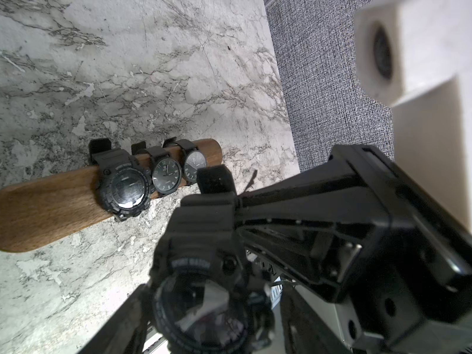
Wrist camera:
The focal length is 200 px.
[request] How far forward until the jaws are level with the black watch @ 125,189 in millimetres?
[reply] To be level with the black watch @ 125,189, the gripper must still advance 98 millimetres.
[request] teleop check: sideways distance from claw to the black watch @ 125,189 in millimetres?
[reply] I need to move sideways to line up with the black watch @ 125,189, and the move is 79 millimetres left.
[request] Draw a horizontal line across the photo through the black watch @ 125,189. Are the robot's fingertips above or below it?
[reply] In the photo, the robot's fingertips are below the black watch @ 125,189.
